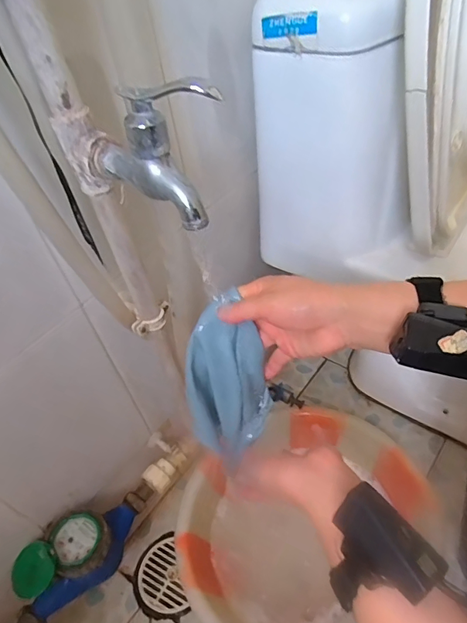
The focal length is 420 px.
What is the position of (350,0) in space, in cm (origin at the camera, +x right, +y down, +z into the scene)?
(12.2, -31.7, 46.9)

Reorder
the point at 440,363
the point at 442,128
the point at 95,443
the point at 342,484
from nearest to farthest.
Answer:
the point at 440,363
the point at 342,484
the point at 442,128
the point at 95,443

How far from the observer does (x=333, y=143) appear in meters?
0.568

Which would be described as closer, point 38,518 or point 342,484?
point 342,484

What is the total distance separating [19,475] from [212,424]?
267mm

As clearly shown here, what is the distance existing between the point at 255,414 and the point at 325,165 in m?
0.355

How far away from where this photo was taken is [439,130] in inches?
17.54

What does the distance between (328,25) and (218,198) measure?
24.1 cm

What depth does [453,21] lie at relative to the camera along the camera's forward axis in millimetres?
401

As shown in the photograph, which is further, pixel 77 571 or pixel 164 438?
pixel 164 438

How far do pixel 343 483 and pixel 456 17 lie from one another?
0.422 meters

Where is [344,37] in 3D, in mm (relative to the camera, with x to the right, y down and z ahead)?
(118, -286, 477)

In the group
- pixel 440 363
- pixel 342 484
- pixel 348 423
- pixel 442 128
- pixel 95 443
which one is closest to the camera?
pixel 440 363

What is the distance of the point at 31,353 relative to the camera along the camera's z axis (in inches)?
18.12

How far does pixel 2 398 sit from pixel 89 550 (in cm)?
24.9

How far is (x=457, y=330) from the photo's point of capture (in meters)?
0.274

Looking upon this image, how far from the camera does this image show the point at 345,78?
503 mm

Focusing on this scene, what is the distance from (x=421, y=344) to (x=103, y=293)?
320mm

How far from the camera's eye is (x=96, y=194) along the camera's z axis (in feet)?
1.293

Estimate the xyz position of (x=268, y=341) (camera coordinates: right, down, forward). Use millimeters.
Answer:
(32, 29, 391)

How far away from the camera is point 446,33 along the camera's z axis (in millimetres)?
403

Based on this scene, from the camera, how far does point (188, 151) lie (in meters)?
0.556

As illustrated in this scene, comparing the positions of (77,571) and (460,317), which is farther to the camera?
(77,571)
